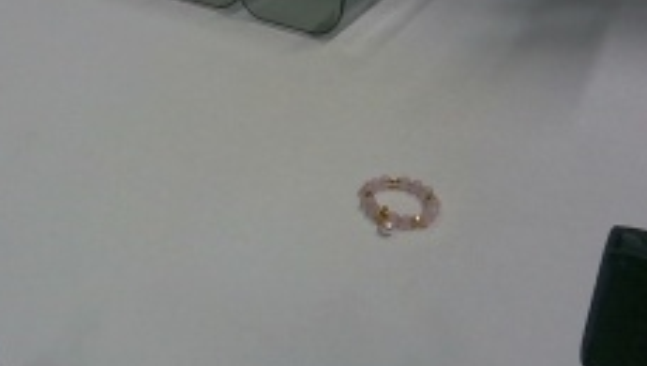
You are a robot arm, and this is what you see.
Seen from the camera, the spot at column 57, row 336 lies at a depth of 16 centimetres.
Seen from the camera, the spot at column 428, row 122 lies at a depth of 27 centimetres.
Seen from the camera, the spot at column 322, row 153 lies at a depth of 25 centimetres.
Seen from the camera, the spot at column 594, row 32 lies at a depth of 36 centimetres.
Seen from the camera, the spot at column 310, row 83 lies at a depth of 29 centimetres.
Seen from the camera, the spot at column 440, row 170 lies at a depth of 25 centimetres.
